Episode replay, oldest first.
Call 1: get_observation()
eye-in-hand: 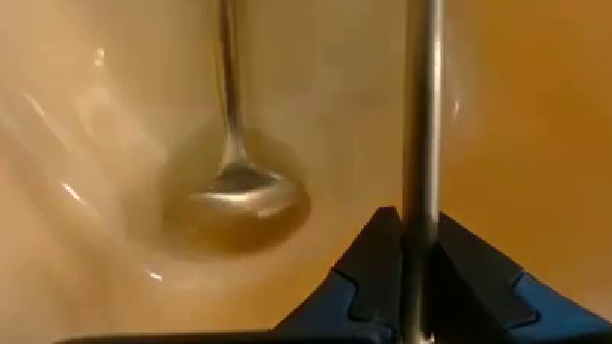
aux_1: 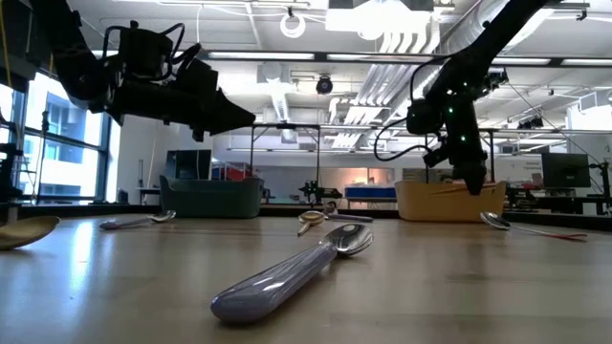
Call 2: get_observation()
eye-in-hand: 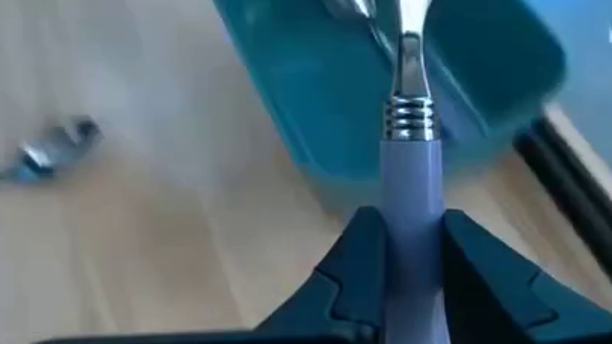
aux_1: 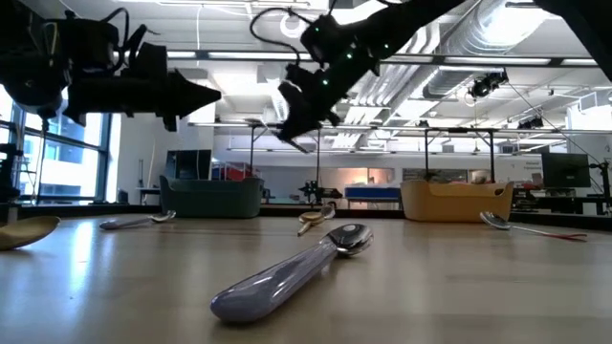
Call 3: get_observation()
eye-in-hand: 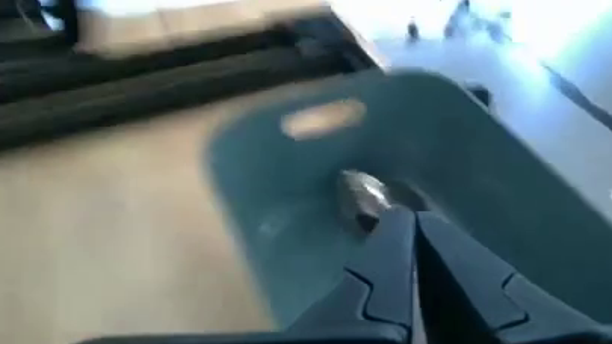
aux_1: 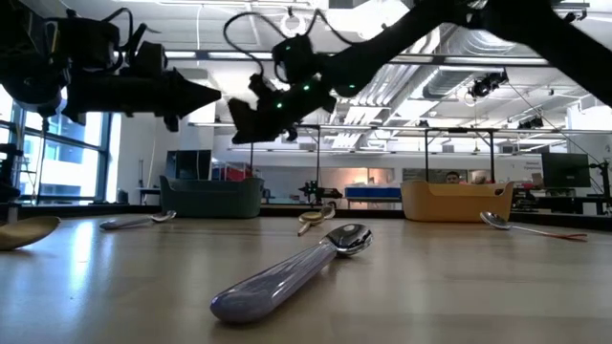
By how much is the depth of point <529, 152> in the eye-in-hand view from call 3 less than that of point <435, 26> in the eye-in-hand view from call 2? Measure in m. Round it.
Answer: 0.08
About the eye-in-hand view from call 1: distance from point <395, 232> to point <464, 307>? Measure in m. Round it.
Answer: 0.02
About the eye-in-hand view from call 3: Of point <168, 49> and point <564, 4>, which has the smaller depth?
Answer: point <168, 49>
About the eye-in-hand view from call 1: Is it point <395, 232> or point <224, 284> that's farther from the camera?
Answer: point <224, 284>
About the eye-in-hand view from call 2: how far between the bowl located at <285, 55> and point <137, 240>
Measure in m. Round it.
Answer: 0.15
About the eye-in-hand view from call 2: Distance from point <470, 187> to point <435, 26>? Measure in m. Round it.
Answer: 0.11
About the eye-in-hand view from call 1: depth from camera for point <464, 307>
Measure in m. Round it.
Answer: 0.07
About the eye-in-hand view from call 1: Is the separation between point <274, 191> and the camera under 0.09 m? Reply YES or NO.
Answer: NO
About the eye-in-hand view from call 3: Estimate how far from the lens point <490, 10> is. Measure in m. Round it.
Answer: 2.39
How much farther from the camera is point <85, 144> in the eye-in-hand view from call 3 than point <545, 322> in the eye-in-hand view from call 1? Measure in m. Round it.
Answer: 0.31
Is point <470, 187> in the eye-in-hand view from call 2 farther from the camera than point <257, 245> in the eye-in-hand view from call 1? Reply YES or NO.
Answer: YES
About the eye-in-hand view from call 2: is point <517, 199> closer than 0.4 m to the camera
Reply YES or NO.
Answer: YES
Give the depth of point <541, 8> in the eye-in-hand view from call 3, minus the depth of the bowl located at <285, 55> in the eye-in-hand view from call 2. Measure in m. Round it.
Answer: 2.06
